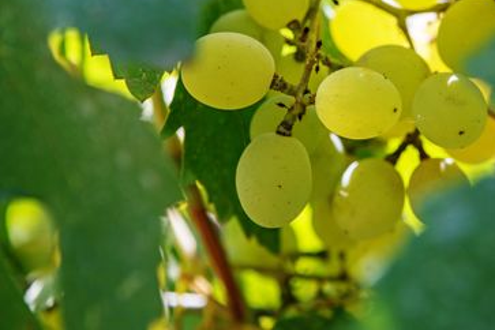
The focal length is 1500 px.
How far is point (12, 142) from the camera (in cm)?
27.8
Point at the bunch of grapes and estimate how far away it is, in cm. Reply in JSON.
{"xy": [386, 53], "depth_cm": 32.4}
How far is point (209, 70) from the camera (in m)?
0.295
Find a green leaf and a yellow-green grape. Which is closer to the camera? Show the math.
Green leaf: at (216, 156), depth ~ 34.0 cm
Yellow-green grape: at (273, 179), depth ~ 29.7 cm
Compare the depths: 29.7 < 34.0
Closer to the camera: yellow-green grape
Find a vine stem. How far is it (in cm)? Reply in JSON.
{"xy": [203, 220], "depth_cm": 38.3}
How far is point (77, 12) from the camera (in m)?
0.246
